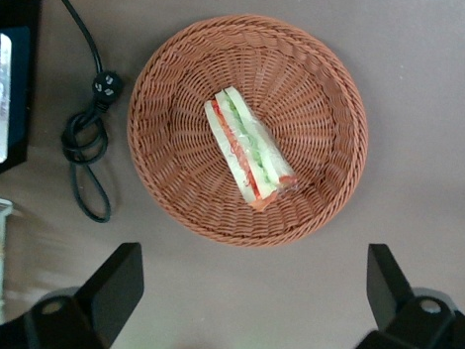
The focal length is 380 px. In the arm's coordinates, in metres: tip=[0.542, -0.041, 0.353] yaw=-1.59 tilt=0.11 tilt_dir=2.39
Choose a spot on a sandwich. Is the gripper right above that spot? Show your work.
Sandwich: at (248, 146)
Going straight down, the gripper lands at: (294, 101)
Error right in the image ≈ -0.048 m
Error up in the image ≈ -0.037 m
Image right, in the arm's axes = (cos(yaw), sin(yaw)) = (cos(-1.59), sin(-1.59)) = (-0.019, -1.000)
Image up, in the arm's axes = (-sin(yaw), cos(yaw)) = (1.000, -0.019)
Move = error right · image right + error up · image up = -0.048 · (-0.019, -1.000) + (-0.037) · (1.000, -0.019) = (-0.036, 0.049) m
Goal = tip + move = (0.542, -0.041) + (-0.036, 0.049) = (0.506, 0.008) m
Distance to move = √((-0.036)² + 0.049²) = 0.061 m
Lined up (within 0.02 m)? 0.061 ≥ 0.02, so no
